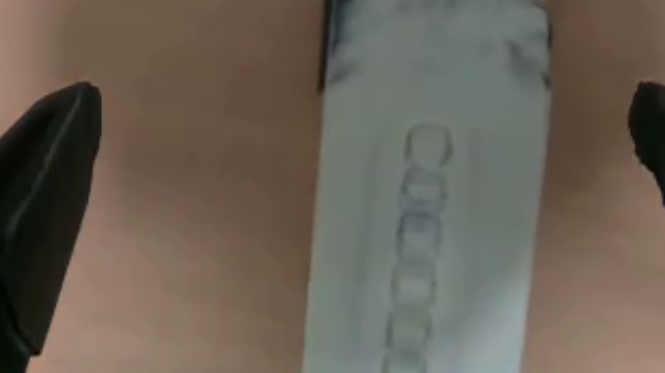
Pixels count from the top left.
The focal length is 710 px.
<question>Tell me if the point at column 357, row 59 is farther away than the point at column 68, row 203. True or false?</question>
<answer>True.</answer>
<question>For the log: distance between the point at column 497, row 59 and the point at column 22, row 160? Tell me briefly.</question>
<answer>They're about 86 millimeters apart.</answer>
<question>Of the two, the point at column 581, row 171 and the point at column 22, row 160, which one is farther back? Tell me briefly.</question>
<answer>The point at column 581, row 171, it's more distant.</answer>
